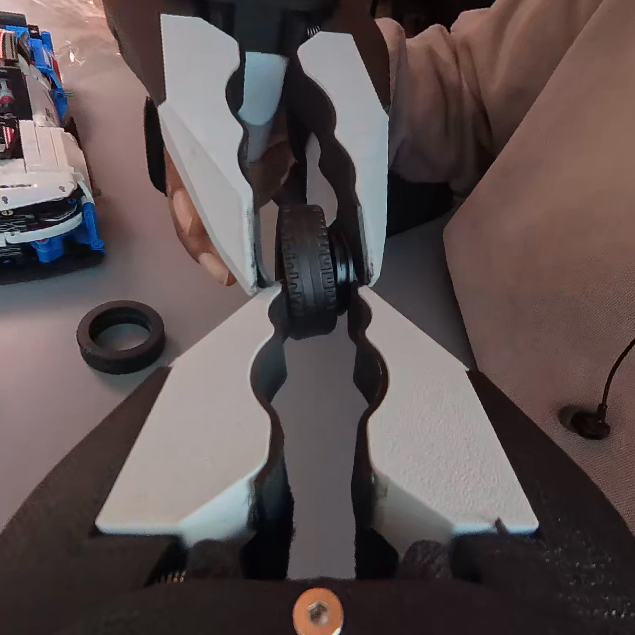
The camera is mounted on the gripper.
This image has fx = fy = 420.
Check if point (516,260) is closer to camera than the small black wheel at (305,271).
no
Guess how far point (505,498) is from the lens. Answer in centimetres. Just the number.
6.7
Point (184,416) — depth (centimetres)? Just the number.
8.2
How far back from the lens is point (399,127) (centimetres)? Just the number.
32.6
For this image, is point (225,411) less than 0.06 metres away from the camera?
no
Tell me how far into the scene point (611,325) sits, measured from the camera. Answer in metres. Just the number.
0.194
